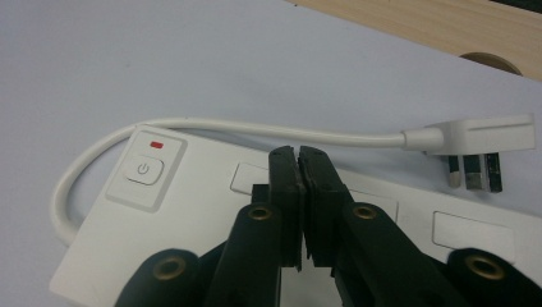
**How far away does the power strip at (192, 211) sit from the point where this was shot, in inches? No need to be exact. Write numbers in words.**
five inches

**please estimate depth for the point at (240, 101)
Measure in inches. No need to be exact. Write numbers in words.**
seven inches

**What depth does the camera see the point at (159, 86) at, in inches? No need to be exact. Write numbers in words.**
eight inches

